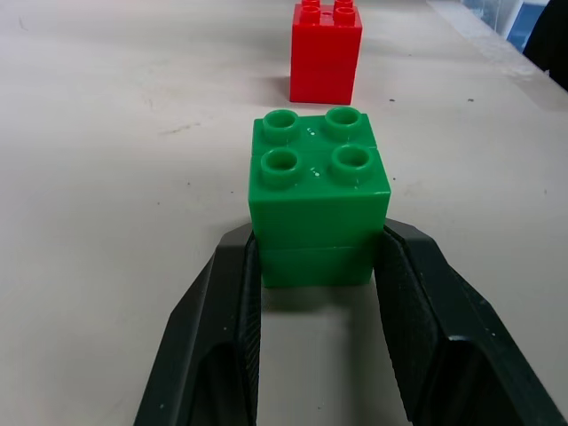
Need the closer of pixel (209,98) and the green cube seen at (318,201) to the camera.
Answer: the green cube seen at (318,201)
Length of the straight line joining pixel (358,256) and the green cube seen at (318,201)?
Answer: 2.4 cm
Who is nearer to the camera, pixel (506,83) or pixel (358,256)?
Answer: pixel (358,256)
Estimate how far from the lens pixel (350,123) is.
Answer: 10.2 cm
What's the as-the-crow-flies distance from pixel (236,293) to pixel (257,324)?
Answer: 1.9 cm
Give the 3D distance separating pixel (195,84) and pixel (506,83).
Answer: 17.8 cm
For pixel (195,84) and pixel (257,324), whose distance to the camera is larger?
Answer: pixel (195,84)
Under 10 cm from the camera, pixel (236,293)? (Y/N)
Answer: Y
